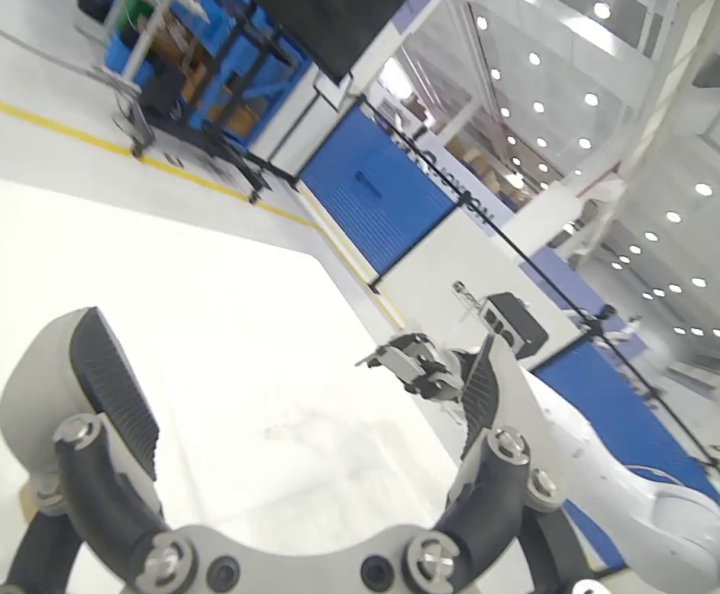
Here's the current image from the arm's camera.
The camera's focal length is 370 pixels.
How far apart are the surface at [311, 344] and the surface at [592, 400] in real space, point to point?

2.90 meters

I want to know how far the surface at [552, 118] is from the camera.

6.35 meters

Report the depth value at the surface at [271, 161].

3.16 meters

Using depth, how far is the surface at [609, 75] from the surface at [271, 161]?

4.68 meters

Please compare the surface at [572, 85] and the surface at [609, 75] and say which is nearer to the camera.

the surface at [609, 75]

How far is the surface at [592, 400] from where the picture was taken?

2.80 meters

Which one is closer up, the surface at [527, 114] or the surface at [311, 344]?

the surface at [311, 344]

